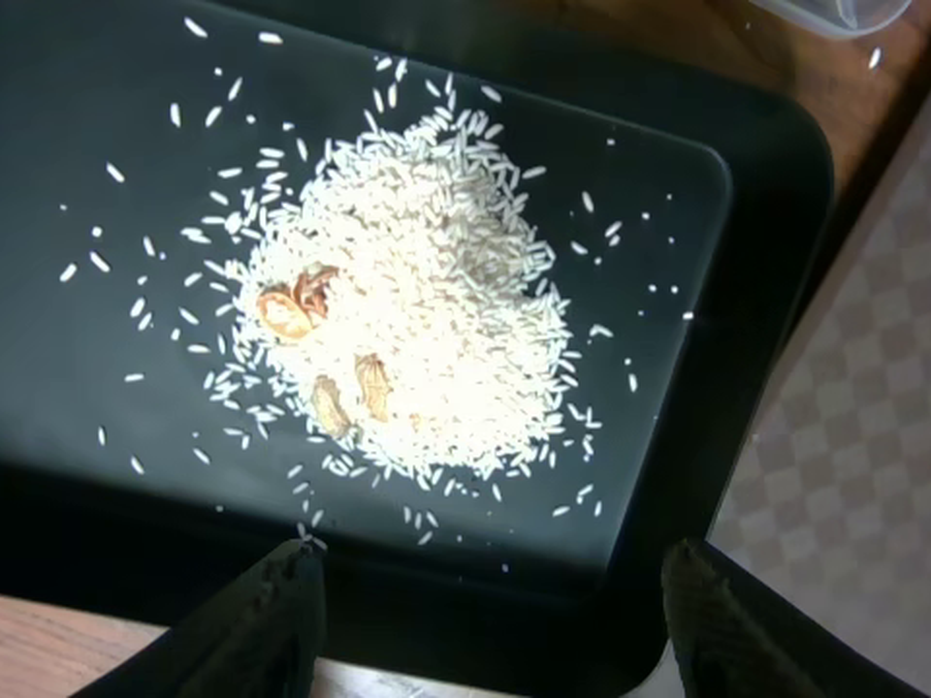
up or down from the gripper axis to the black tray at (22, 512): Down.
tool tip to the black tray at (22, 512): 19.1cm.
